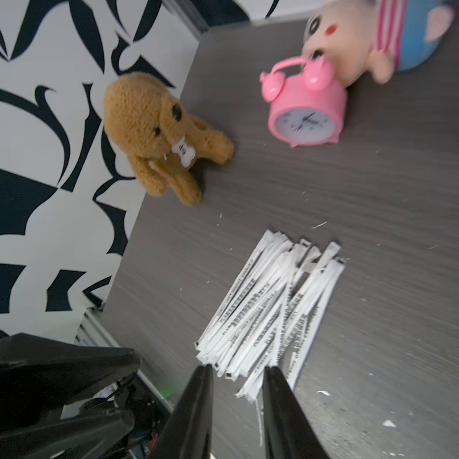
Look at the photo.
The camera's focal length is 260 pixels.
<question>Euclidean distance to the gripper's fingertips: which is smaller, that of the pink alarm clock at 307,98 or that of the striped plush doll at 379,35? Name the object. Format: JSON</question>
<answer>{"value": "pink alarm clock"}</answer>
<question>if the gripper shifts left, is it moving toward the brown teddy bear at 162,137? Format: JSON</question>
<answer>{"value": true}</answer>
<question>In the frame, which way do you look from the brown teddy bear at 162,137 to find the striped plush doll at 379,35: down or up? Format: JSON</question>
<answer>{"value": "up"}</answer>
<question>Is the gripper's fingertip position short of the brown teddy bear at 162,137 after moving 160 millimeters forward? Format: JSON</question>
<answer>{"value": true}</answer>
